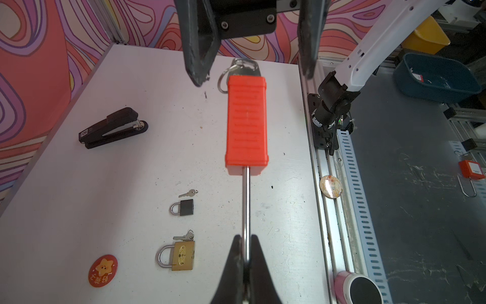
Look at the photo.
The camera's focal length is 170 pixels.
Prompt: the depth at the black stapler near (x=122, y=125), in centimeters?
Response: About 44cm from the camera.

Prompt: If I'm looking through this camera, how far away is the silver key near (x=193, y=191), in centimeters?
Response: I'd say 42cm.

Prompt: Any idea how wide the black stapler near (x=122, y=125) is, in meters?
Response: Looks like 0.07m.

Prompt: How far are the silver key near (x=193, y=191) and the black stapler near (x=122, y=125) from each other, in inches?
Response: Just about 10in.

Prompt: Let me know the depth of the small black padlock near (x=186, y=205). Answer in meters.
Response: Looks like 0.39m.

